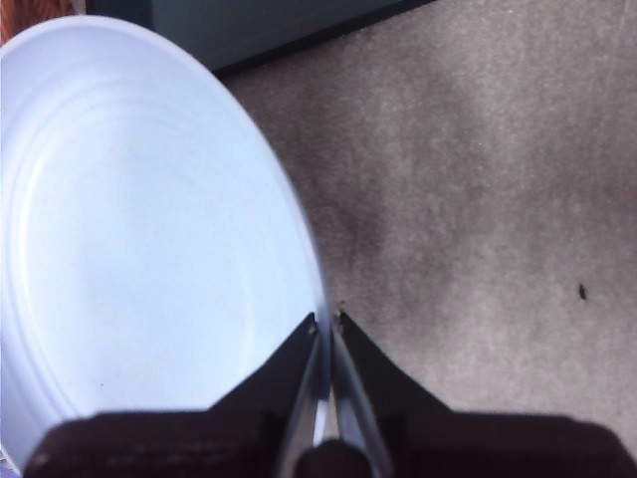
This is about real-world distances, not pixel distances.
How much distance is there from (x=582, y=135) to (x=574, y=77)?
2.2 centimetres

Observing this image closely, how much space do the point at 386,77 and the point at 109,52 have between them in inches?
4.45

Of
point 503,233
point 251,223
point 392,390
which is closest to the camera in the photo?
point 392,390

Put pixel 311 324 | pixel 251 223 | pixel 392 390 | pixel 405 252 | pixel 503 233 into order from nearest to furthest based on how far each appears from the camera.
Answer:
pixel 392 390 < pixel 311 324 < pixel 251 223 < pixel 503 233 < pixel 405 252

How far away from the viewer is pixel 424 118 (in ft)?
0.636

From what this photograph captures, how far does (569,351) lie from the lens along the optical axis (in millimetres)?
165

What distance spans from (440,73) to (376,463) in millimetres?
162

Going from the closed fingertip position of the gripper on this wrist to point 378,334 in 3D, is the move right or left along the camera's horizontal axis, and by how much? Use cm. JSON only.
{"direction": "right", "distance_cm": 2.3}

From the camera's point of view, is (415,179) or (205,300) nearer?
(205,300)

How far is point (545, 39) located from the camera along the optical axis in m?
0.170

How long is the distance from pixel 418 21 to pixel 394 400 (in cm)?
17.0

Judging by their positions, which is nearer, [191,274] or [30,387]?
[191,274]

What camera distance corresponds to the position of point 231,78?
252 mm

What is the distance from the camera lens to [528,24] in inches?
6.83

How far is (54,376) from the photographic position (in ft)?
0.687

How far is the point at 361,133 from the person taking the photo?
0.687ft

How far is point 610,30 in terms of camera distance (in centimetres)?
15.9

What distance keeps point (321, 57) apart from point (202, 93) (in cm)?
9.3

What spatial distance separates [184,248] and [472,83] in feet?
0.437

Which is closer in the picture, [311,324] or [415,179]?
[311,324]

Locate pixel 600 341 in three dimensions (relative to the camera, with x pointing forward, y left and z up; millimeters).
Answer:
(160, -97, -37)

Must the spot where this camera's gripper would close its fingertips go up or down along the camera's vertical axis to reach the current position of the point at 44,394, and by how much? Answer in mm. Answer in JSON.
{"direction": "down", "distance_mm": 43}

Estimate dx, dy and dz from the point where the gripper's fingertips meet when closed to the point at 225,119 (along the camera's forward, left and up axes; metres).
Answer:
(0.025, 0.034, 0.068)

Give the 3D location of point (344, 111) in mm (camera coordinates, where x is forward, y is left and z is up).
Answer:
(214, -9, 61)

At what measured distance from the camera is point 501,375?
0.177 m

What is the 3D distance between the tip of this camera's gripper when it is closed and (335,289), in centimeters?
9.2

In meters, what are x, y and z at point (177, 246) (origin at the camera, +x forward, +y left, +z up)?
(0.176, 0.058, -0.003)
